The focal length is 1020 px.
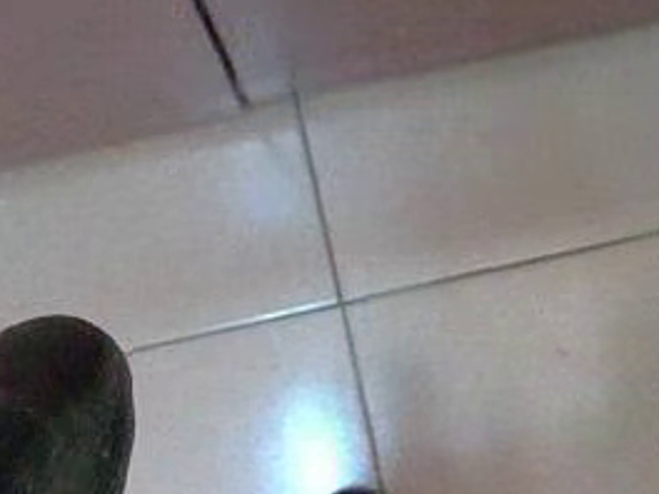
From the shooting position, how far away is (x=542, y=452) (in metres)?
0.63

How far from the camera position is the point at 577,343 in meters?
0.64

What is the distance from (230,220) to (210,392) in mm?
113

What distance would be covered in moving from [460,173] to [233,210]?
15.0cm

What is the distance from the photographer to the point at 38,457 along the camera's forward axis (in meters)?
0.07

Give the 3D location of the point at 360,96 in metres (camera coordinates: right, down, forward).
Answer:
(0.021, -0.098, 0.662)

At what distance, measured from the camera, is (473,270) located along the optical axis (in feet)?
2.13

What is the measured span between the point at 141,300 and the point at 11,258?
9.4 centimetres

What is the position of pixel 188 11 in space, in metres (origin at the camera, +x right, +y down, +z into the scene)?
(-0.065, -0.109, 0.470)

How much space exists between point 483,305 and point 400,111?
0.451 feet

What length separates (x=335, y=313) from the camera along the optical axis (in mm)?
654

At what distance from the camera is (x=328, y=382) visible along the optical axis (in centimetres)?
64.9

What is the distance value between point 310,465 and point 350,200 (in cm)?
17.3

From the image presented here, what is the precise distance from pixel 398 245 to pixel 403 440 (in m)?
0.13

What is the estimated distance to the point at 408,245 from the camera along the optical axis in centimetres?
65.5

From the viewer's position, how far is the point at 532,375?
0.64m

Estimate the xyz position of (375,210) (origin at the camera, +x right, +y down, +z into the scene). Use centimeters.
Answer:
(3.0, -2.3, 65.9)

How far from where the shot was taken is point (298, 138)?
2.174 ft
